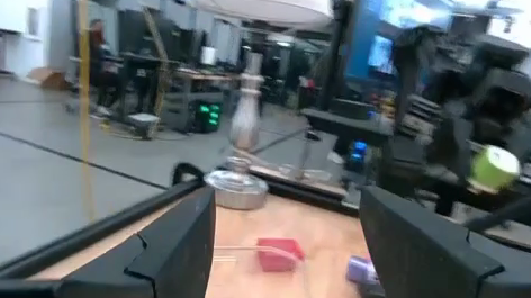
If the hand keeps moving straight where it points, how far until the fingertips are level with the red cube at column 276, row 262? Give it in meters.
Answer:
0.308 meters.
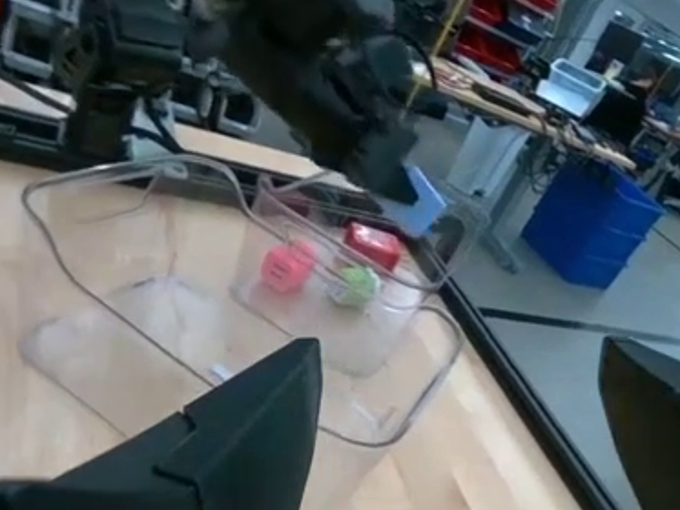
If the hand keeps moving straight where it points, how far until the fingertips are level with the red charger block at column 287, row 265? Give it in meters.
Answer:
0.358 meters.
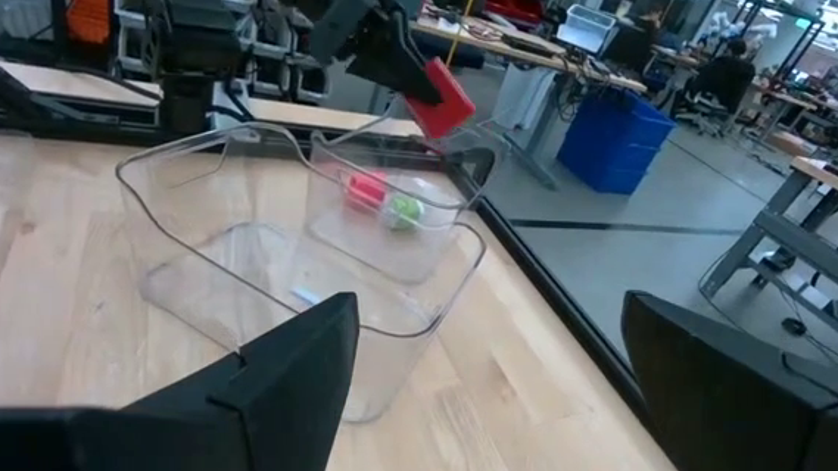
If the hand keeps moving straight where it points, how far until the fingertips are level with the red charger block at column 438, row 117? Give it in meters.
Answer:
0.326 meters.
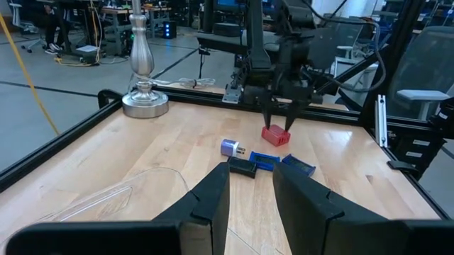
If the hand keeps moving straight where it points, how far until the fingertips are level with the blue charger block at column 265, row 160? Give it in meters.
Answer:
0.330 meters.
